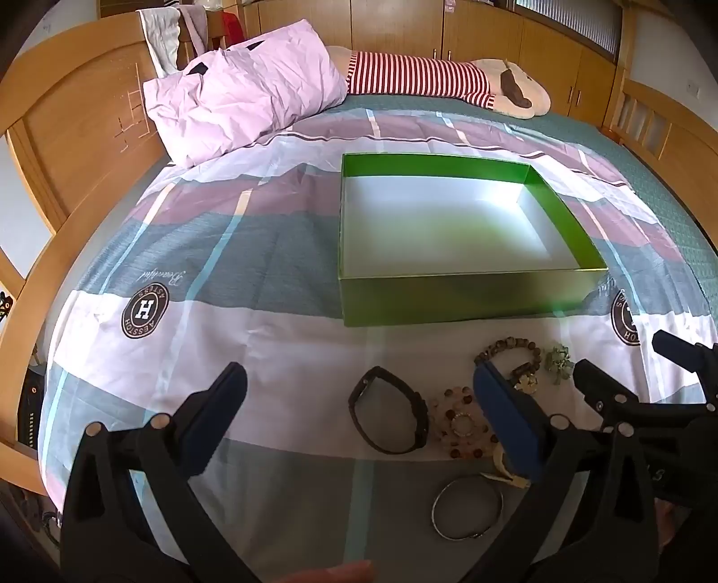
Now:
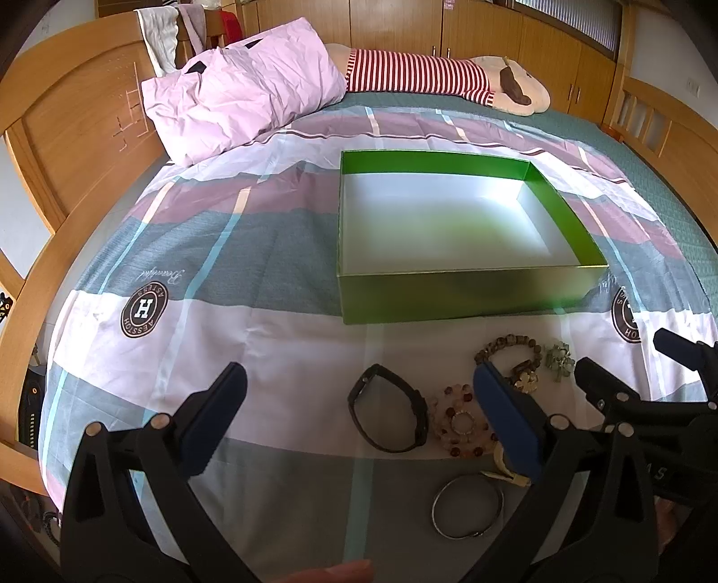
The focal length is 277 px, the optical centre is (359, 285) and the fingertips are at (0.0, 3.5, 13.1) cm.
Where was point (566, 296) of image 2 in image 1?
[566, 299]
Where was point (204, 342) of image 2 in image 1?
[205, 343]
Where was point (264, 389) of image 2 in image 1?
[266, 390]
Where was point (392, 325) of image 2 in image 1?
[393, 327]
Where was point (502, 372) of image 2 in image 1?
[503, 374]
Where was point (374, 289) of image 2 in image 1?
[375, 292]
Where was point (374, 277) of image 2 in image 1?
[375, 280]
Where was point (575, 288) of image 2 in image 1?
[575, 291]
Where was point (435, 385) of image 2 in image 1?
[435, 387]
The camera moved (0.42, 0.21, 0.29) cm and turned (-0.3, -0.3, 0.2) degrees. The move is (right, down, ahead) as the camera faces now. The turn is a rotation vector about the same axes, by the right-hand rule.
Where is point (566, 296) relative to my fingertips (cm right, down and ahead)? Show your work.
Match in image 1: (566, 299)
Lens distortion: too large to triangulate
Depth by eye ≈ 23.5 cm
Right of the camera ≈ 22.3 cm
Down from the camera ≈ 1.1 cm
From the fingertips = (right, down, depth) - fingertips = (22.3, 1.1, 23.5) - (0.0, 3.5, 13.1) = (22.3, -2.4, 10.4) cm
Would closing now pinch that exact spot? no
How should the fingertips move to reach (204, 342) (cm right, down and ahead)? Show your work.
Match in image 1: (205, 343)
Lens distortion: too large to triangulate
Depth by eye ≈ 24.0 cm
Right of the camera ≈ -15.4 cm
Down from the camera ≈ 5.7 cm
From the fingertips = (right, down, depth) - fingertips = (-15.4, 5.7, 24.0) - (0.0, 3.5, 13.1) = (-15.4, 2.2, 10.9) cm
Would closing now pinch that exact spot? no
